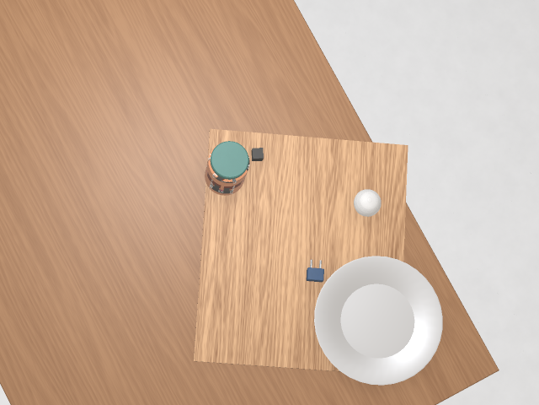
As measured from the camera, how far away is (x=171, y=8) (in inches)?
133.87

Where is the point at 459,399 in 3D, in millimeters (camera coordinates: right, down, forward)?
(486, 504, 4110)

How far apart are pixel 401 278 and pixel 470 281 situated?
91.4 cm

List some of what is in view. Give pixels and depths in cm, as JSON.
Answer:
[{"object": "jar", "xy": [226, 168], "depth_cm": 318.3}, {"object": "plug", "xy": [315, 272], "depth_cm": 328.1}]

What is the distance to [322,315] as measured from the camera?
3269mm

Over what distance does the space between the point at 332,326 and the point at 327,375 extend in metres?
0.10

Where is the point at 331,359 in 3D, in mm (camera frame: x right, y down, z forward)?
(125, 318, 3247)

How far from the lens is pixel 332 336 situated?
10.706 feet

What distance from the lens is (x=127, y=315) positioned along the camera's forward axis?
10.644 ft

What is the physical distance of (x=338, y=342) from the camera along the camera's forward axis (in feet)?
10.71

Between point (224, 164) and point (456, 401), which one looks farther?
point (456, 401)

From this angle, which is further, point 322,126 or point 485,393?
point 485,393

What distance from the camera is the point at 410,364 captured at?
3264 mm

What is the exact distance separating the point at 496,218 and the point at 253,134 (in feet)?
3.59

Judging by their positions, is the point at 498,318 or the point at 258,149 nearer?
the point at 258,149

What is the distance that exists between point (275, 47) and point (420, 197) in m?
0.95

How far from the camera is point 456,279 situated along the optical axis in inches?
164.56

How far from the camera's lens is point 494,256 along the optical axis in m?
4.20
